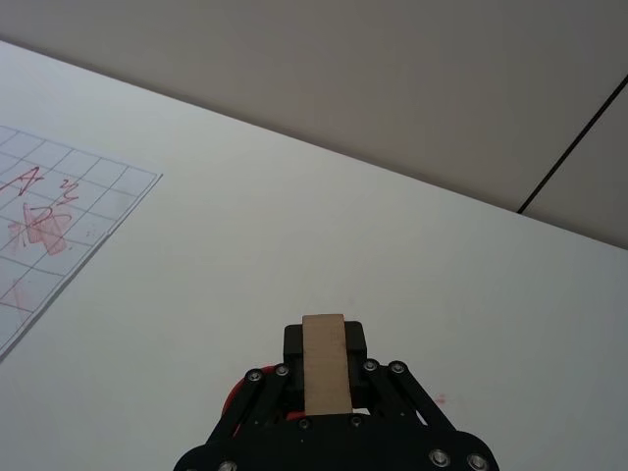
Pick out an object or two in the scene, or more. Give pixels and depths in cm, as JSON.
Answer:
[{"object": "stamp", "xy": [326, 363], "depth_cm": 14.8}]

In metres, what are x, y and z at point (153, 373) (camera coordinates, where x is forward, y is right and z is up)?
(0.245, -0.102, -0.088)

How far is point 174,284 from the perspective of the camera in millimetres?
287

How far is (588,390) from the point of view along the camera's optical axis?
0.282 m

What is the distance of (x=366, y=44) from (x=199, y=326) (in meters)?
0.257

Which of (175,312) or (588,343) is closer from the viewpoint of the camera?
(175,312)

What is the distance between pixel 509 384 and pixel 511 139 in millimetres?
200

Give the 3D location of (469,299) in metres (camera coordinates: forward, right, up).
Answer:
(0.317, 0.129, -0.053)

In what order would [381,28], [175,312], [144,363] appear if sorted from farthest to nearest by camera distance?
1. [381,28]
2. [175,312]
3. [144,363]

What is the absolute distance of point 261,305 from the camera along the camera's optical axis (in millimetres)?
288

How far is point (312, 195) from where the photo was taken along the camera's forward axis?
35.9 centimetres

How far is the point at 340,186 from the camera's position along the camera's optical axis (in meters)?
0.369

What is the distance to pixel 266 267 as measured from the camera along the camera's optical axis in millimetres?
310

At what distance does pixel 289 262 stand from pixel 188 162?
14.1cm

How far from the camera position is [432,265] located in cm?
33.2

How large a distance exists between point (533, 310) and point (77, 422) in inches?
13.24

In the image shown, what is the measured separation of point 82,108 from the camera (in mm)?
381

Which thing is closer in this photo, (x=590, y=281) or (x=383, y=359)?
(x=383, y=359)
